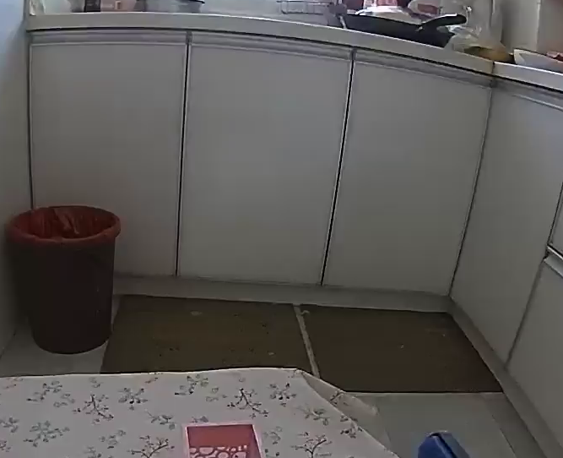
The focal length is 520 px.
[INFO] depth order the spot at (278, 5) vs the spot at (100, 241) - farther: The spot at (278, 5)
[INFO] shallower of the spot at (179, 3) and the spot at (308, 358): The spot at (308, 358)
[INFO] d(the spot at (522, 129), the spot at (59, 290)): 1.2m
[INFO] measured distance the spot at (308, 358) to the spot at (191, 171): 0.6m
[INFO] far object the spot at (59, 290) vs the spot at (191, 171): The spot at (191, 171)
